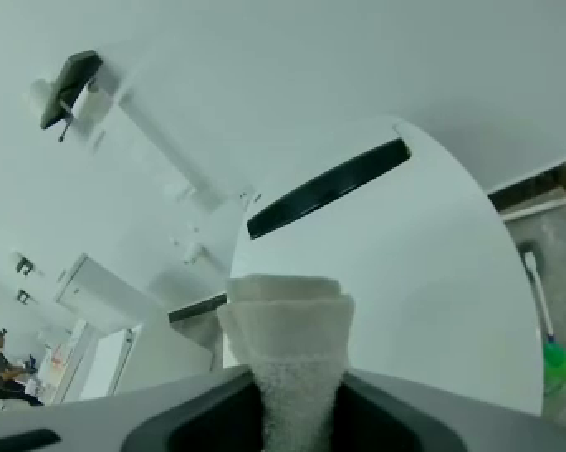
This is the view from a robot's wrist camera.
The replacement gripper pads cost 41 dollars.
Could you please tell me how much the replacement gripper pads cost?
41 dollars
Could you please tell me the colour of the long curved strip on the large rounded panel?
The strip is black.
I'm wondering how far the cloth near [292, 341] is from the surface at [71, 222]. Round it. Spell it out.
fifty-five inches
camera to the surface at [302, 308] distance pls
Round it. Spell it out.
three inches
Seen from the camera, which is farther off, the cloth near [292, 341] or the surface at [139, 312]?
the surface at [139, 312]
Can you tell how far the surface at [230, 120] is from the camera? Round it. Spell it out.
twenty-five inches
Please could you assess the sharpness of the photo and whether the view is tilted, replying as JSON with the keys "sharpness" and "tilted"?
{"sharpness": "somewhat soft", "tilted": true}
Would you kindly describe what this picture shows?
A gripper at the bottom of a tilted view holds a folded, pale cloth in front of a large rounded panel, with a wall and part of a room behind it.
